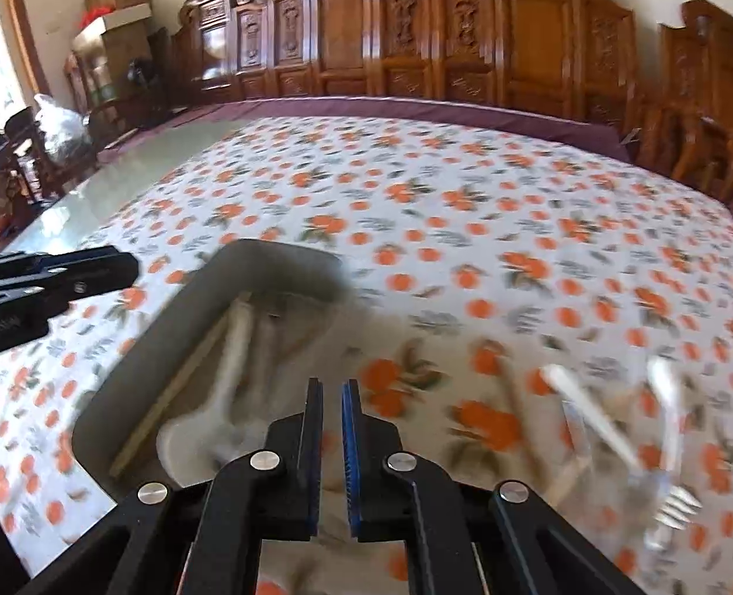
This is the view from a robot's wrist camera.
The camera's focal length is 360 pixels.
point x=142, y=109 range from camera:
139.3 centimetres.
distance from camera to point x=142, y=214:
45.6 centimetres.
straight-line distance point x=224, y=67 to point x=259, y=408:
175.3 centimetres.
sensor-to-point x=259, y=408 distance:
22.6 centimetres.
